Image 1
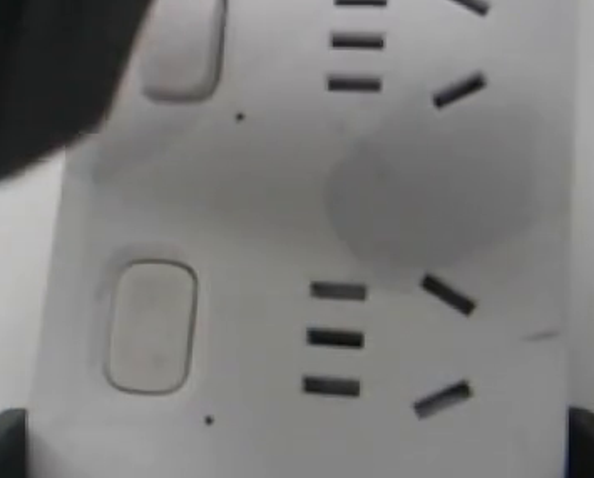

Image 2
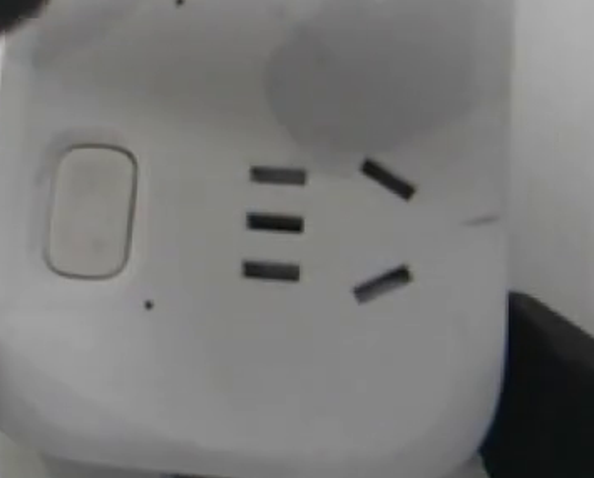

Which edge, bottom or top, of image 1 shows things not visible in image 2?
Top.
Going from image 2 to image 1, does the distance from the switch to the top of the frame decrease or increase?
Increase.
